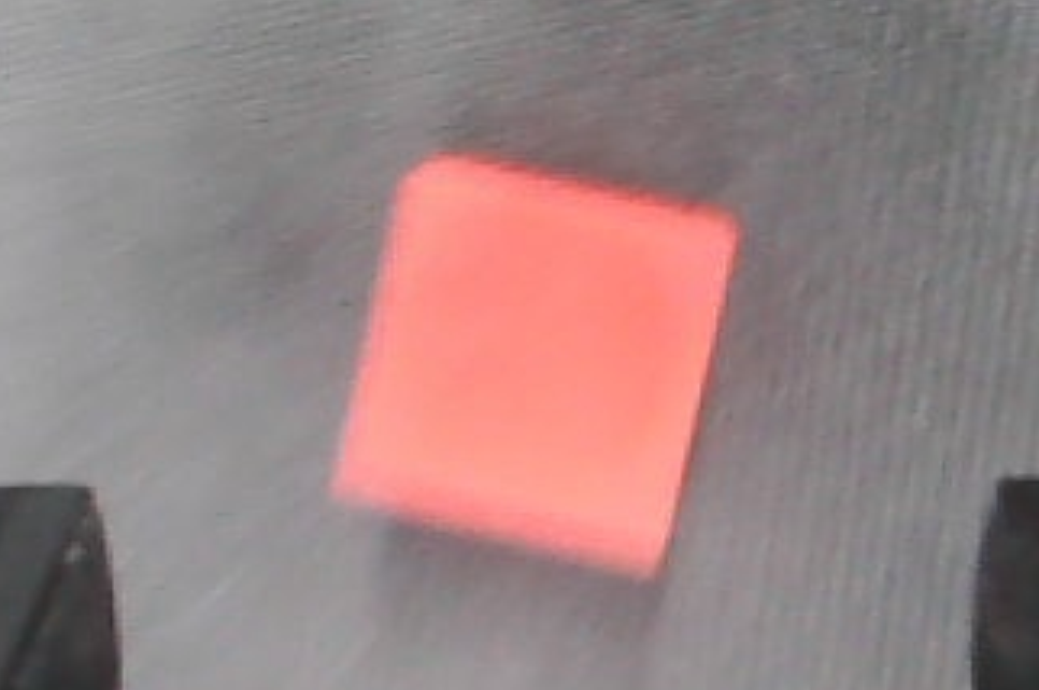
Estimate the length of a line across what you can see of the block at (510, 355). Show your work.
True size ≈ 3.5 cm
Endpoints: (369, 324), (702, 399)
Apparent size = sqrt((702 - 369)^2 + (399 - 324)^2) = 341 px
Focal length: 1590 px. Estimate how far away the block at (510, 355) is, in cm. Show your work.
Depth = focal length * true size / apparent size = 1590 * 3.5 / 341 = 16.3 cm
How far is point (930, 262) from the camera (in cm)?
18.4
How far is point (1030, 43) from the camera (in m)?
0.18
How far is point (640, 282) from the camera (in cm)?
16.0
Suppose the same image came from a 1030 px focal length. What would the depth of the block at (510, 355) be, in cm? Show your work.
Depth = focal length * true size / apparent size = 1030 * 3.5 / 341 = 10.6 cm
